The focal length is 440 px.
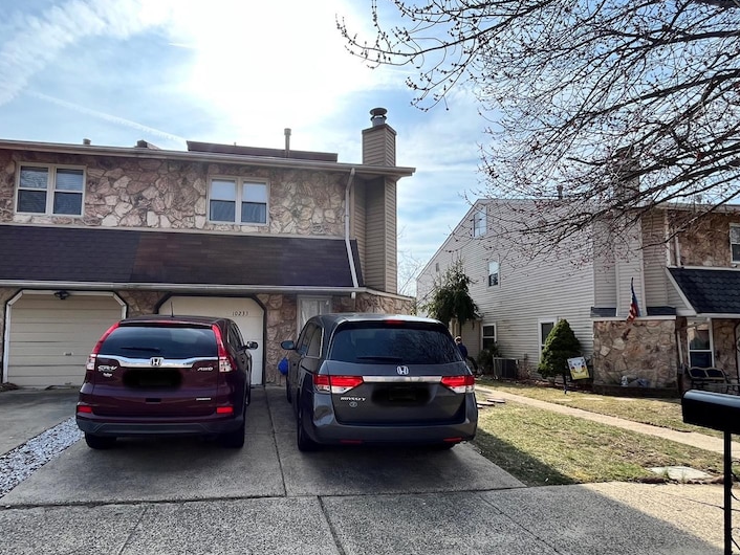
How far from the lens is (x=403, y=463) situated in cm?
519

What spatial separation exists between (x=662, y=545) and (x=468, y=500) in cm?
151

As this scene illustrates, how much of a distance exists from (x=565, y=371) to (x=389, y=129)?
365 inches

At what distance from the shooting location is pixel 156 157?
1040cm

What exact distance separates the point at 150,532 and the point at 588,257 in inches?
257

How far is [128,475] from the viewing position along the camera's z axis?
14.3 ft

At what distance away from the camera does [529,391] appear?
13.9 m

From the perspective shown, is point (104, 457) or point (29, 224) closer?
point (104, 457)

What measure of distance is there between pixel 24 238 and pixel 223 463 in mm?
8427

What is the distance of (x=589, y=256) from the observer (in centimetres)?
707

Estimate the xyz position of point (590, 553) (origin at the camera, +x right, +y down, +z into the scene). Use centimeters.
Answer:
(162, 208, 338)

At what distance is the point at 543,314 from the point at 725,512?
14321 millimetres

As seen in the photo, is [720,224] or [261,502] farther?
[720,224]

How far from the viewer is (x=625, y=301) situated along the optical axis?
1430cm

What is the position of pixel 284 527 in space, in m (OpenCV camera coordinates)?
(-0.72, 2.07, 3.46)

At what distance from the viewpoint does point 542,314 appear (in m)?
17.0

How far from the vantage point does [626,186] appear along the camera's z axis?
567 centimetres

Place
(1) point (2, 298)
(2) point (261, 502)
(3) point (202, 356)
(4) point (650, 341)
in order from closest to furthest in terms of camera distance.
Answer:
(2) point (261, 502) < (3) point (202, 356) < (1) point (2, 298) < (4) point (650, 341)

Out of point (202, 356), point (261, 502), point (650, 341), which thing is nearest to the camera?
point (261, 502)

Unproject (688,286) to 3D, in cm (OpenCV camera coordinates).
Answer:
(944, 34, 1438)

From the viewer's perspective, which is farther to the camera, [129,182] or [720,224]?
[720,224]

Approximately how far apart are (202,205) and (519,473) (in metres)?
9.27

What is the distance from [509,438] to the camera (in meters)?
6.73
